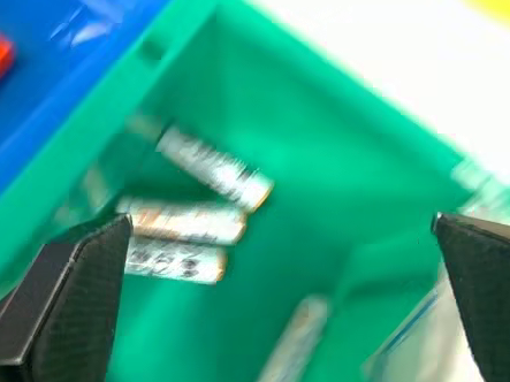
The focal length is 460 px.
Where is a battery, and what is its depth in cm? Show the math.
Pixel: (279, 379)
Edges: (274, 350), (305, 365)
Apparent size = √((305 − 274)² + (365 − 350)²) = 34 px
Actual size ≈ 1.3 cm
Depth = focal length × actual size / apparent size = 460 × 1.3 / 34 = 17.6 cm
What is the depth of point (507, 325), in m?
0.075
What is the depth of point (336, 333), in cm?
18.0
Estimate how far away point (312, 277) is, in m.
0.198
